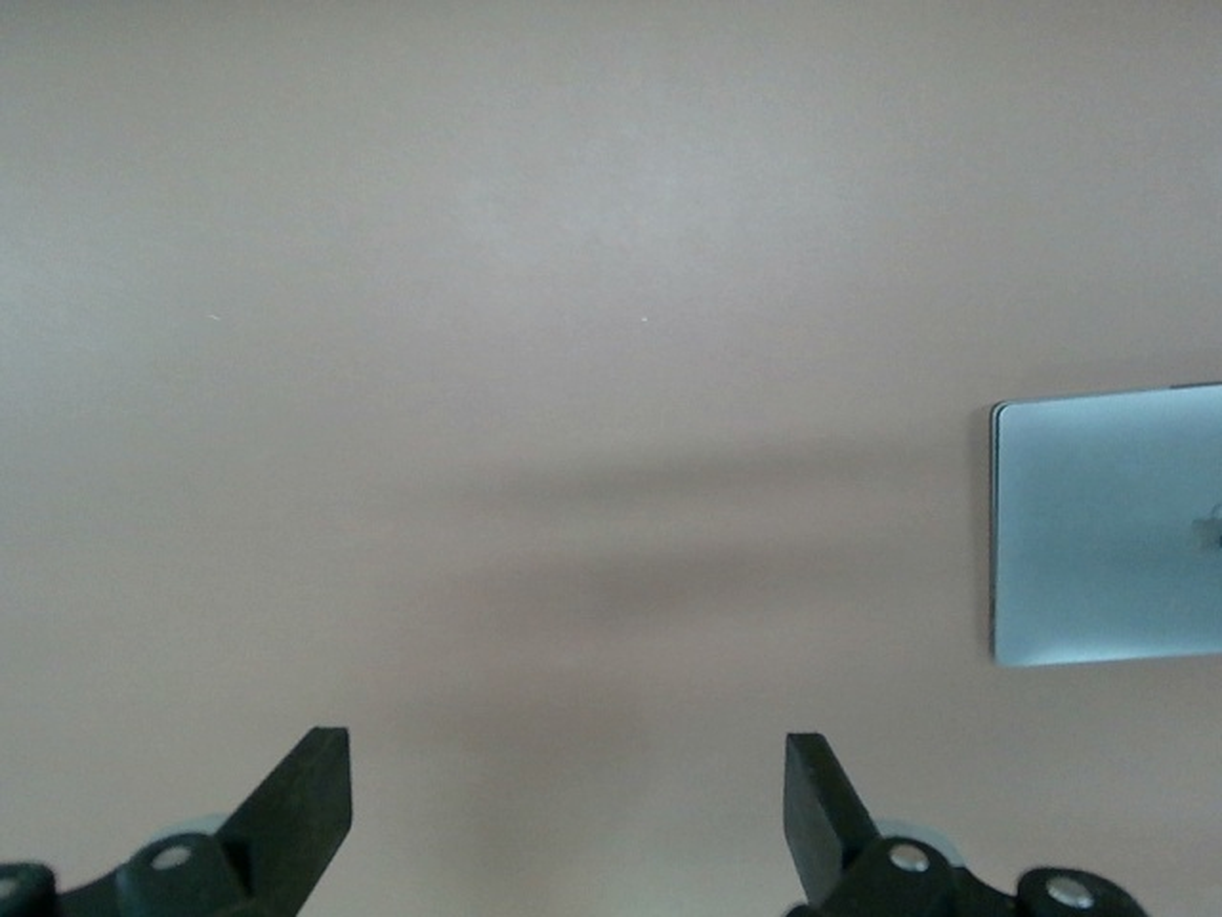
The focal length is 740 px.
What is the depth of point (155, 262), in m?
0.553
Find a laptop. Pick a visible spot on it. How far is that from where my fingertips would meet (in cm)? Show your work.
Where the fingertips would meet: pixel (570, 746), depth ≈ 16.4 cm
Laptop: pixel (1104, 478), depth ≈ 54.8 cm
Forward = object depth - fingertip depth = 54.8 - 16.4 = 38.4 cm
Right of the fingertips ≈ 37.5 cm
Down from the fingertips ≈ -5.4 cm
Total distance = sqrt(forward^2 + right^2 + down^2) = sqrt(38.4^2 + 37.5^2 + (-5.4)^2) = 53.9 cm
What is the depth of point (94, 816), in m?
0.651
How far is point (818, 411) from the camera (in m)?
0.552
